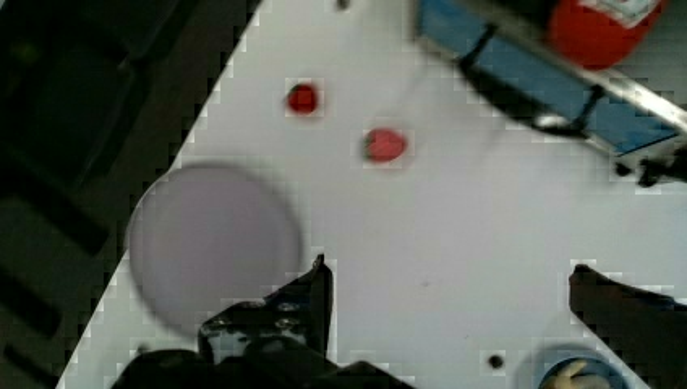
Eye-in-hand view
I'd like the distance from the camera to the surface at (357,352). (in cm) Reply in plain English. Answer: In camera coordinates, the surface at (357,352) has a depth of 56.1 cm.
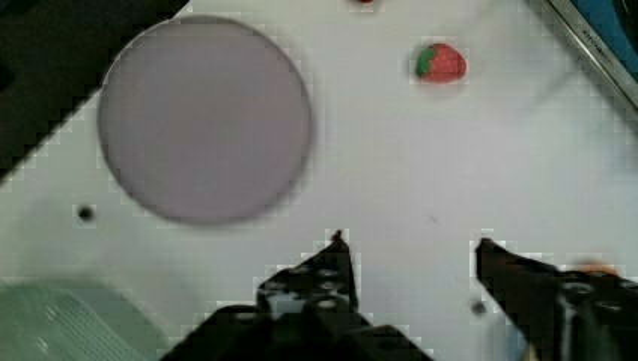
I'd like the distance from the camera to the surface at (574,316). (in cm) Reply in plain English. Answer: In camera coordinates, the surface at (574,316) has a depth of 11.7 cm.
